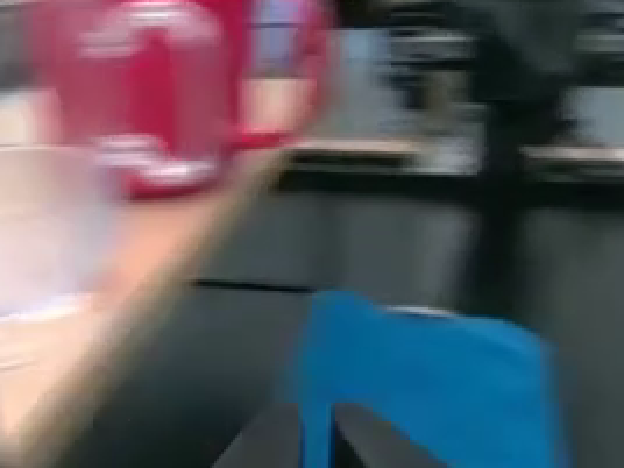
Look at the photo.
Of the spot at (224,320) and the spot at (143,257), which sits deeper in the scene? The spot at (224,320).
Of the spot at (546,68) and the spot at (64,64), which sits deeper in the scene? The spot at (546,68).
Of the spot at (562,338) and the spot at (534,417), which sits deeper in the scene? The spot at (562,338).
From this vantage point, how far off is the spot at (569,224)? ~0.646 m.
What distance is there between the spot at (224,320) and the spot at (143,257)? ~0.269 m.
What's the as-the-crow-flies distance from the spot at (569,224) to the spot at (64,64)? ~0.548 m.
How far is the spot at (562,338) from the spot at (534,417)? ~0.098 m.
